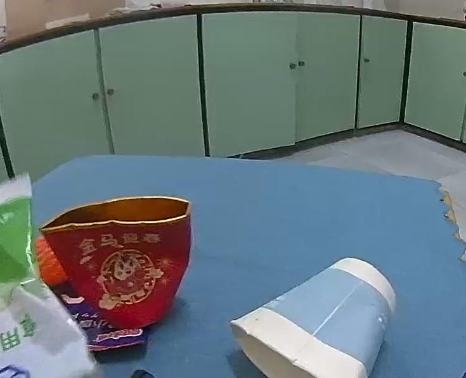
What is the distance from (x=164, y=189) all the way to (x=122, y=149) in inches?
49.03

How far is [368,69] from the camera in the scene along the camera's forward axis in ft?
6.98

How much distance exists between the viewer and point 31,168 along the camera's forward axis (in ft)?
4.74

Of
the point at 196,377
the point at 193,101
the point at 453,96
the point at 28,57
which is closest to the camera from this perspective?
the point at 196,377

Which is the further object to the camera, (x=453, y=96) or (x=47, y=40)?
(x=453, y=96)

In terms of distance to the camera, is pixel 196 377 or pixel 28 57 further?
pixel 28 57

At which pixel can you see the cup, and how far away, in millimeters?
[316,338], 177 millimeters

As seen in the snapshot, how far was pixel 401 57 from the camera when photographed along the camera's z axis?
2222 millimetres

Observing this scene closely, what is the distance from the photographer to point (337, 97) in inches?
82.05

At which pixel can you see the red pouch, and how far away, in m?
(126, 267), 0.246 m

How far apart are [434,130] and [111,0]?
6.485ft

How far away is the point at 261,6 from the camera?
1.68 m

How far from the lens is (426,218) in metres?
0.33

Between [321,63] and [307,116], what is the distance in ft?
0.99

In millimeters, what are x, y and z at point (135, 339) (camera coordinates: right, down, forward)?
(-65, 92, 230)

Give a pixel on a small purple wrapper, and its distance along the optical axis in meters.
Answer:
(113, 334), 0.237 meters

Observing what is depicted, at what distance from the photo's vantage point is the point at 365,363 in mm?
163

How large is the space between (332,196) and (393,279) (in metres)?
0.15

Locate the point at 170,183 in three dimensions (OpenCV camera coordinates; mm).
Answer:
(-76, -8, 471)

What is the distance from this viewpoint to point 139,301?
244mm
